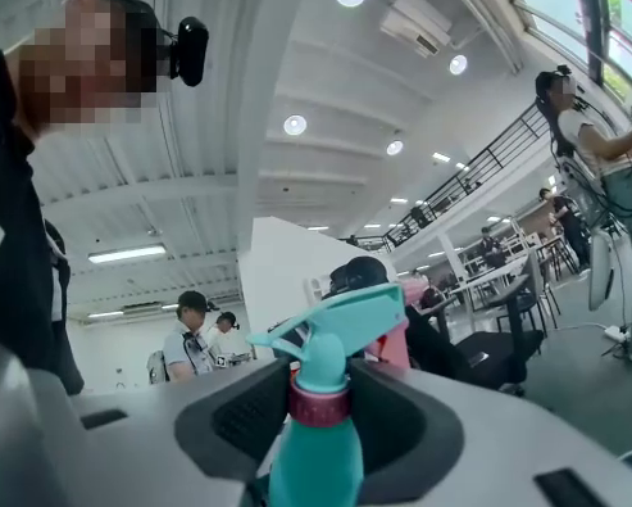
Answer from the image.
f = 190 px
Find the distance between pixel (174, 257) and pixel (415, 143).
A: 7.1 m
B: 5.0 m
A

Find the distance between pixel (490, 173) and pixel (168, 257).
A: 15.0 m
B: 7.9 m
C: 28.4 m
B

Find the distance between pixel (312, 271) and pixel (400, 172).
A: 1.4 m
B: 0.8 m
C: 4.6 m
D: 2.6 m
C

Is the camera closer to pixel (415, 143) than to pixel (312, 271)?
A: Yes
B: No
B

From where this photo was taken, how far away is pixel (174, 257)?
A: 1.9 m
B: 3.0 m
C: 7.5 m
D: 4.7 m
B

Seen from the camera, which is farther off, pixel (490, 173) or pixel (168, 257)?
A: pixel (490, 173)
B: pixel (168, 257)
A

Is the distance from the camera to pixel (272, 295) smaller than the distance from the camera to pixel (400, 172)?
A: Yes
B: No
A

